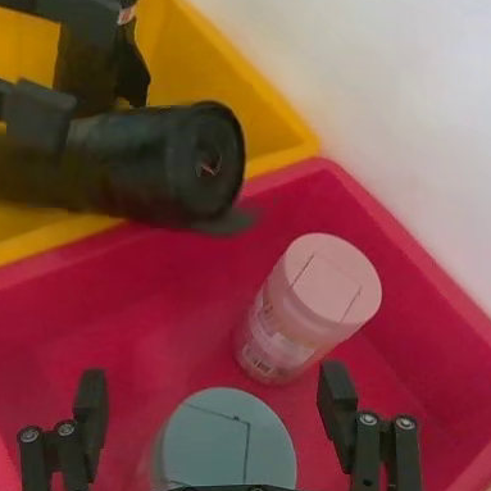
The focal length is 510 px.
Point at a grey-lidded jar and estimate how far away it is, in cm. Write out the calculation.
Pixel: (223, 441)
Edges: (159, 438), (290, 437)
Span in the image = √((290 - 159)² + (438 - 437)²) = 131 px
True span ≈ 4.8 cm
Distance from the camera = focal length × true span / span in the image = 510 × 4.8 / 131 = 18.7 cm
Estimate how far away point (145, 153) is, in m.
0.18
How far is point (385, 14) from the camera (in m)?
0.27
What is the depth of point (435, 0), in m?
0.25
